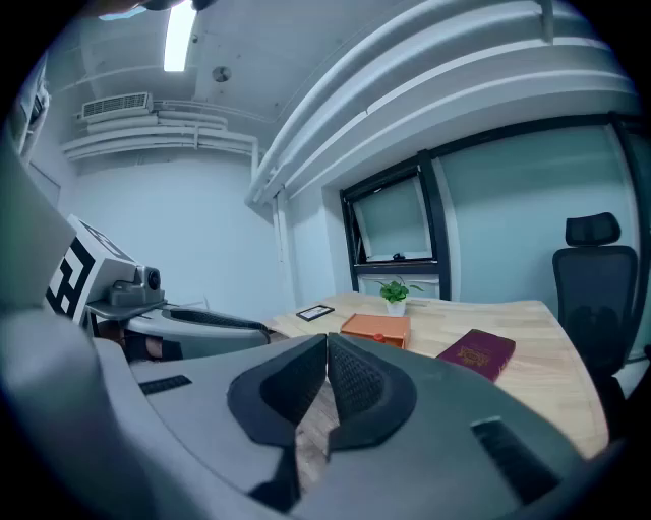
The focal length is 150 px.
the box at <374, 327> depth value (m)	0.53
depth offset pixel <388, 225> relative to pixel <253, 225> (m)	-0.62
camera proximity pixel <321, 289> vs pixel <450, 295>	pixel <450, 295>
